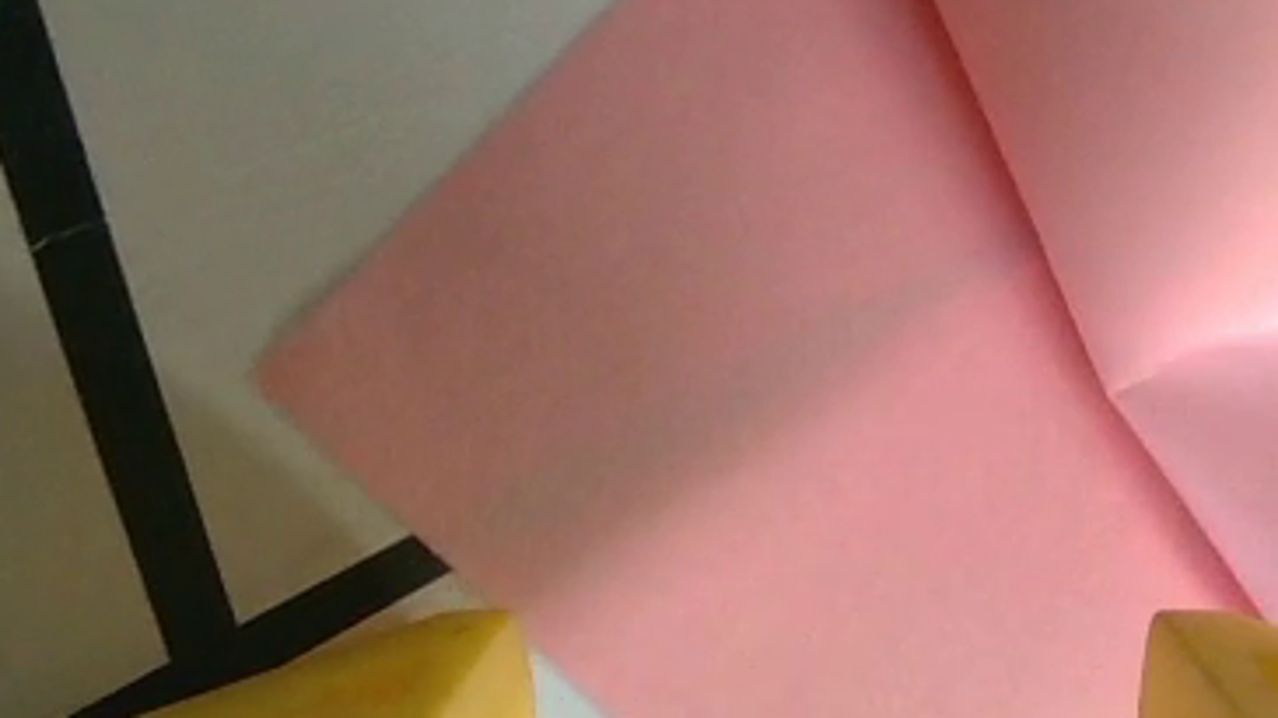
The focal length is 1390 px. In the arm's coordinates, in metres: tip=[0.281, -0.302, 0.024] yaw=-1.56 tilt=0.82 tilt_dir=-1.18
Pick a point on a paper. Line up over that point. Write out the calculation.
Paper: pixel (1045, 218)
Spot straight below the gripper: (677, 594)
Error right in the picture ≈ 0.037 m
Error up in the picture ≈ 0.024 m
Picture right, in the arm's axes = (cos(yaw), sin(yaw)) = (cos(-1.56), sin(-1.56)) = (0.011, -1.000)
Picture up, in the arm's axes = (-sin(yaw), cos(yaw)) = (1.000, 0.011)
Move = error right · picture right + error up · picture up = 0.037 · (0.011, -1.000) + 0.024 · (1.000, 0.011) = (0.024, -0.037) m
New position = tip + move = (0.281, -0.302) + (0.024, -0.037) = (0.305, -0.339) m
Length of the move = √(0.024² + (-0.037)²) = 0.044 m
Lined up already (within 0.02 m)? 0.044 ≥ 0.02, so no
